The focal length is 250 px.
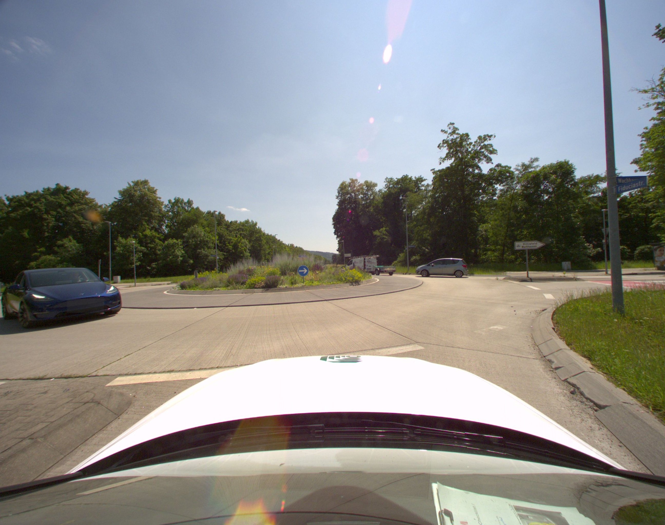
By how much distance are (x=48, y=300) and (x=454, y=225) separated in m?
36.0

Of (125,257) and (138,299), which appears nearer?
(138,299)

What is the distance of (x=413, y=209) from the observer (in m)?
45.9

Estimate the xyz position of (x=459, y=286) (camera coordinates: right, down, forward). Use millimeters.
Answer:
(6298, 1310, 12767)

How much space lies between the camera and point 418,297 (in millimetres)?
9363

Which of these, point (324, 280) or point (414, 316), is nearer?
point (414, 316)

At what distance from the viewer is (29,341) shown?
5470mm

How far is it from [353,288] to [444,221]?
28.3 metres

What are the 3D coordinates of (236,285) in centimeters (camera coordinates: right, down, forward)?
(-496, 121, 1222)

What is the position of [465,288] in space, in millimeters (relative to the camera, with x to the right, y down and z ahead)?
(6171, 1318, 12015)

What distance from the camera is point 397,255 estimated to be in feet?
168

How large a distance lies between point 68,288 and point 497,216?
44585 mm

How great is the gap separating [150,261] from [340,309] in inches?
1957

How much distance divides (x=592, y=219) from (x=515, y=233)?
25473 mm

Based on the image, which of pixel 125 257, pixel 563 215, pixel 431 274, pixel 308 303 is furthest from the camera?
pixel 125 257

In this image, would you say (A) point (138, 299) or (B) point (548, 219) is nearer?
(A) point (138, 299)

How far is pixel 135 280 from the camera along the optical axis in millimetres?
36665

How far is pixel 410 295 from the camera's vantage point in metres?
9.88

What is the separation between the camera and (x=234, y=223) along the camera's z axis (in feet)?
248

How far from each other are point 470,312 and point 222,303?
806 centimetres

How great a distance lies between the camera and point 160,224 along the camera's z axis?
49.6m

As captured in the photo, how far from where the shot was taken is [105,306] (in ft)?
25.4

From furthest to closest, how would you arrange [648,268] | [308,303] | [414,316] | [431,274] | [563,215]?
[563,215] → [648,268] → [431,274] → [308,303] → [414,316]
